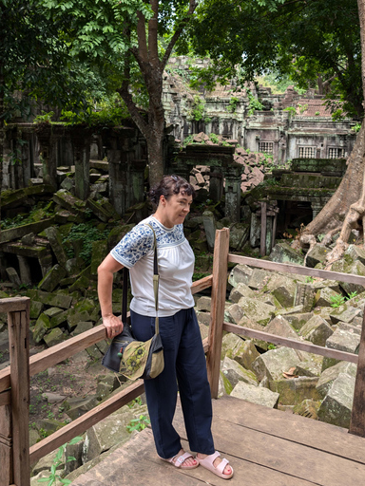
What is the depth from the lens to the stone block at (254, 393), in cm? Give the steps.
Edges: (233, 388), (278, 401)
True size across the view ≈ 34.0 cm
Size in the image = √((278 − 233)² + (401 − 388)²) = 47 px
Focal length ≈ 530 px
Depth = focal length × true size ÷ size in the image = 530 × 34.0 ÷ 47 = 383.4 cm
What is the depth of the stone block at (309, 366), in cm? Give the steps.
Edges: (295, 365), (322, 365)
True size across the view ≈ 24.3 cm
Size in the image = 322 − 295 = 27 px
Depth = focal length × true size ÷ size in the image = 530 × 24.3 ÷ 27 = 477.0 cm
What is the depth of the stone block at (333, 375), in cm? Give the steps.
Edges: (316, 389), (355, 365)
True size across the view ≈ 36.7 cm
Size in the image = √((355 − 316)² + (389 − 365)²) = 46 px
Depth = focal length × true size ÷ size in the image = 530 × 36.7 ÷ 46 = 422.8 cm
